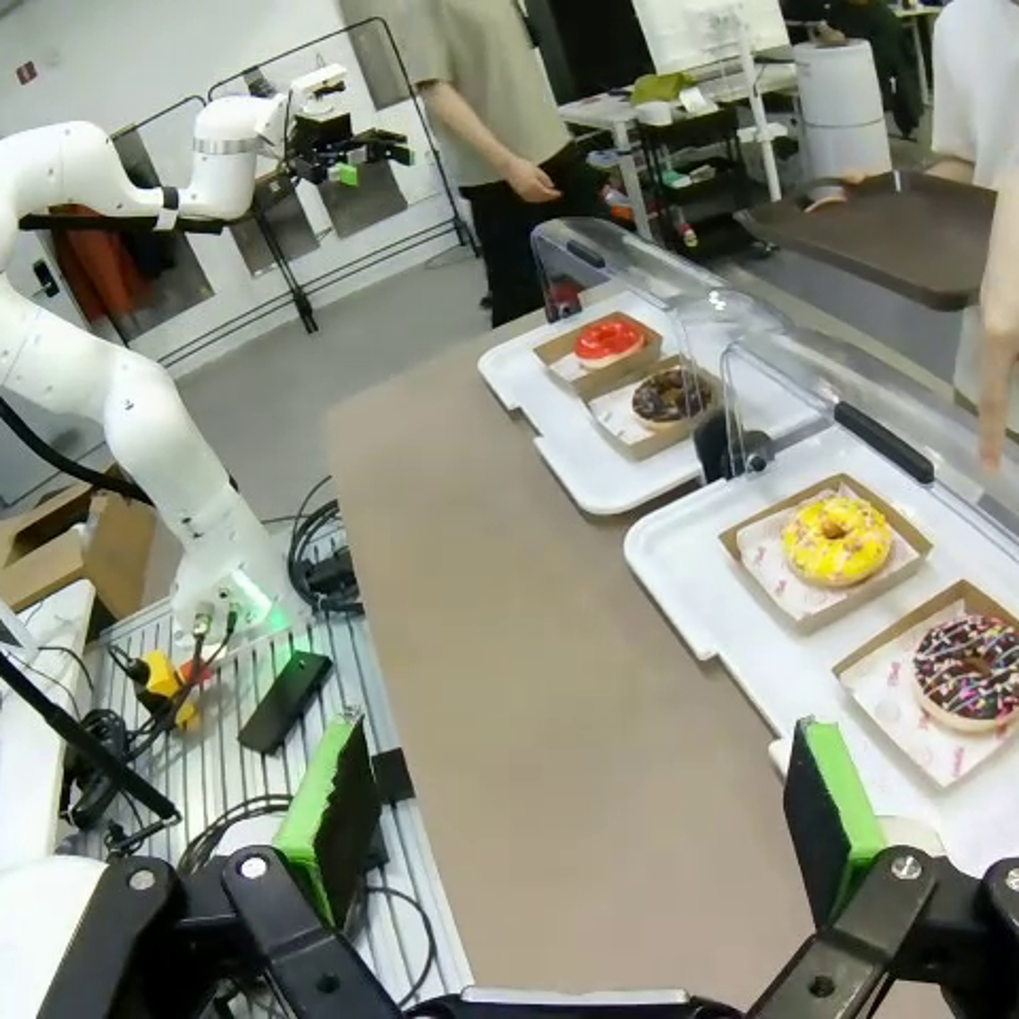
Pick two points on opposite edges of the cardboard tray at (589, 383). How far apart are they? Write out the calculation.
Actual span ≈ 15.1 cm
Opposite edges: (552, 376), (656, 333)
Apparent span = √((656 − 552)² + (376 − 333)²) = 113 px
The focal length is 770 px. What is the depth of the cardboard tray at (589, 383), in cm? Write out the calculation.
Distance = focal length × actual span ÷ apparent span = 770 × 15.1 ÷ 113 = 102.9 cm
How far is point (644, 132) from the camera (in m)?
2.88
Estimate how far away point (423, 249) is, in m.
4.13
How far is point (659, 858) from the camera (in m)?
0.50
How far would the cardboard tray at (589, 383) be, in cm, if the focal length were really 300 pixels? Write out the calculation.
Distance = focal length × actual span ÷ apparent span = 300 × 15.1 ÷ 113 = 40.1 cm
